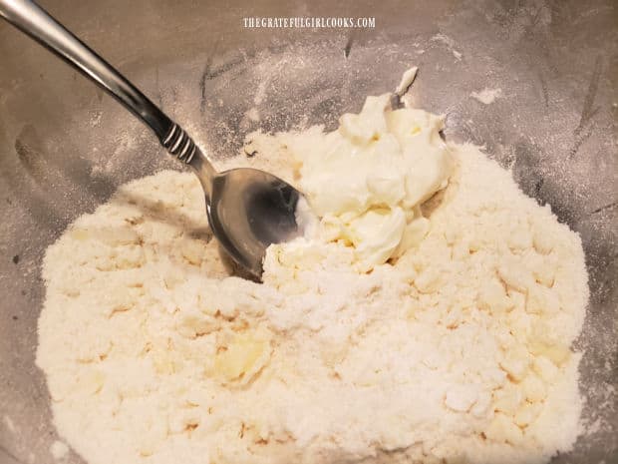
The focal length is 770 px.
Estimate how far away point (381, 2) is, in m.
0.366
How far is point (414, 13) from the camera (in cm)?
36.5
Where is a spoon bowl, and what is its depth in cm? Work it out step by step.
Position in the image: (252, 214)
Endpoints: (248, 168), (257, 276)
Span in the image = √((257 - 248)² + (276 - 168)²) = 108 px
Real span ≈ 4.6 cm
Depth = focal length × real span / span in the image = 770 × 4.6 / 108 = 32.8 cm
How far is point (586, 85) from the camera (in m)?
0.337
